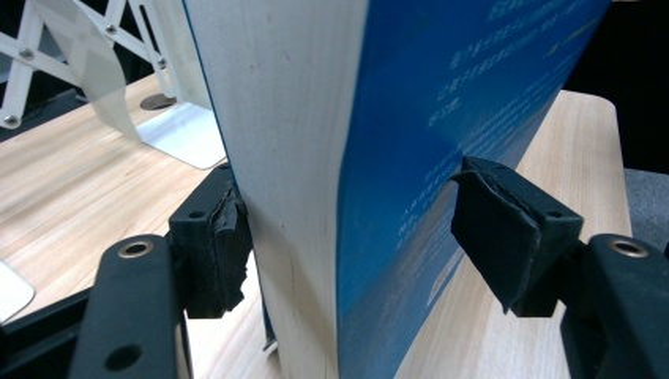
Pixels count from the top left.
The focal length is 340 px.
1. Give me the range from the camera to pixel [98, 95].
About 335 millimetres
2. Which of these two is further from the camera: pixel [529, 176], pixel [48, 337]?
Pixel [529, 176]
3. Estimate the distance between the camera and pixel [24, 86].
About 301 millimetres
4. Give the 3D distance separating pixel [529, 176] and pixel [103, 136].
About 447 millimetres
5. From this vantage point, how far off is pixel [606, 122]?
About 376 millimetres
6. How far back from the lens is pixel [242, 236]?
About 86 millimetres
